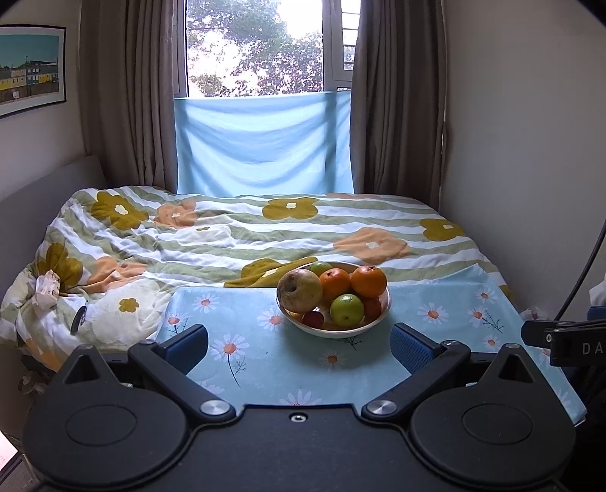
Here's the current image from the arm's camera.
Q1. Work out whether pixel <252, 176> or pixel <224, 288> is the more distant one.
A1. I'd go with pixel <252, 176>.

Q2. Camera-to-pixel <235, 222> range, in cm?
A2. Maybe 121cm.

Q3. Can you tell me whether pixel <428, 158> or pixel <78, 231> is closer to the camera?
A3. It's pixel <78, 231>.

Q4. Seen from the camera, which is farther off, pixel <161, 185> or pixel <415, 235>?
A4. Pixel <161, 185> sits farther back.

